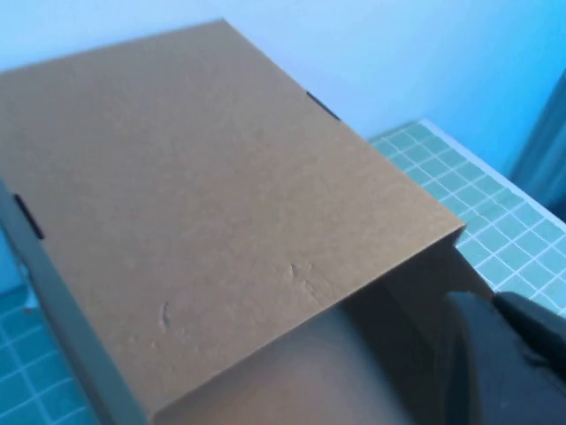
depth of the pale wall seen at (x=424, y=54)
Answer:
Around 78.1 centimeters.
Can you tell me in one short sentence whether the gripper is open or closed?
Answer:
It's hard to tell, because only a dark, blurry part of it shows at the lower right.
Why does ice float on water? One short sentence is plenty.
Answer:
Ice floats because it is less dense than liquid water.
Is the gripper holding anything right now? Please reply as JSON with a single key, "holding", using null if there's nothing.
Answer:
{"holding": null}
By how much does the camera's distance to the point at (x=464, y=163) exceed its distance to the point at (x=211, y=23)?
Answer:
Around 31.8 centimeters.
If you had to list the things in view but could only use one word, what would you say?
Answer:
Box
